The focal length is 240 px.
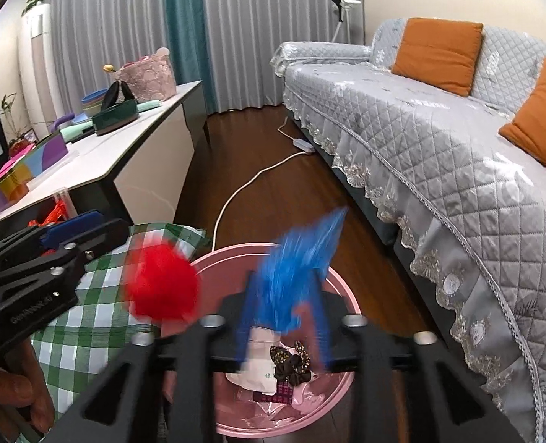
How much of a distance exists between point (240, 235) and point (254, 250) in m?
0.428

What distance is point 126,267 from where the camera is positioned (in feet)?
0.870

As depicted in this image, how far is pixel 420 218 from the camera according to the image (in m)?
0.395

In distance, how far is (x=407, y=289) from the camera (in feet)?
1.729

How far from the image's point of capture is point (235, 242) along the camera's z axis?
724 millimetres

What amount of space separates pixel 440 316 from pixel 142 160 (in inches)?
26.38

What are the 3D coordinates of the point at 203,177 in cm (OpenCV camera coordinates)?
(-32.5, -20.8, 106.0)

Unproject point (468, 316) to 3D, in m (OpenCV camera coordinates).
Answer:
(0.316, 0.157, 0.260)

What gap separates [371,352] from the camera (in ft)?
0.194

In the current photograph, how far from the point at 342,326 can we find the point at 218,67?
2162mm

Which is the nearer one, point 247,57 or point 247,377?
point 247,377

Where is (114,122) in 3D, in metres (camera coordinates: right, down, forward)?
(-0.420, -0.259, 0.477)

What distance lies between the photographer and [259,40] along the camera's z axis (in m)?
1.562

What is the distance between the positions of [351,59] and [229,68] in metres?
1.036

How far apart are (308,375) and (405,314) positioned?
28.2cm

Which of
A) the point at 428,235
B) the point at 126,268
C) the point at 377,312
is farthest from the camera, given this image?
the point at 377,312

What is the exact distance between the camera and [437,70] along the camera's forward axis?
0.681 metres

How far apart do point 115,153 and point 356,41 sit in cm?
219.7

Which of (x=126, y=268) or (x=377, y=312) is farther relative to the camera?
(x=377, y=312)

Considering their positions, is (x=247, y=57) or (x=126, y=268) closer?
(x=126, y=268)

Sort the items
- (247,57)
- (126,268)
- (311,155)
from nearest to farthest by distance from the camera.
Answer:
1. (126,268)
2. (311,155)
3. (247,57)

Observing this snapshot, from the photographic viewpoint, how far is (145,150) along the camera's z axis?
0.411 m

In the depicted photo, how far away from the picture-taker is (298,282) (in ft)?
0.408
